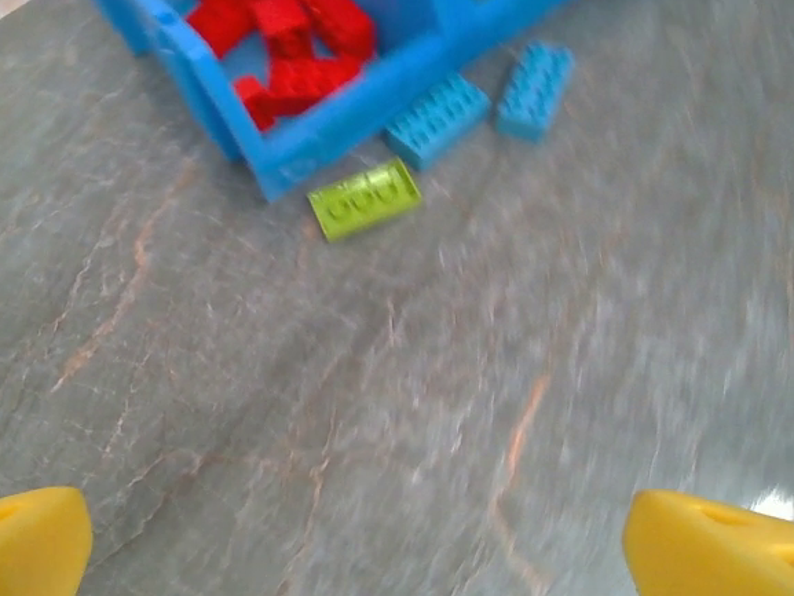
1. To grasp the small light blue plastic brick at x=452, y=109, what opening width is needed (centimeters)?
3.6 cm or so.
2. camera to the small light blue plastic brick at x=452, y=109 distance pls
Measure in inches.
It's about 13.6 in away.
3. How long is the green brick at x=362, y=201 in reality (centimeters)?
Best guess, 6.4 cm.
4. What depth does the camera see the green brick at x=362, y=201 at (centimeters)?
About 34.0 cm.
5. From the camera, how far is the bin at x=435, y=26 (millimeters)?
322 mm from the camera.
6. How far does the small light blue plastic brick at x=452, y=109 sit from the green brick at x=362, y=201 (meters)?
Roughly 0.084 m in a straight line.
